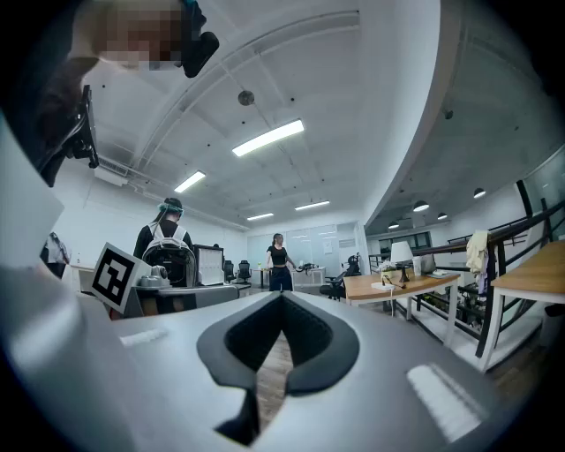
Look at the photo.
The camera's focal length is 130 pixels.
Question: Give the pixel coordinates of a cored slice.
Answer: cored slice not found

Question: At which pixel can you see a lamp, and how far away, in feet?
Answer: (402,254), 2.9 feet

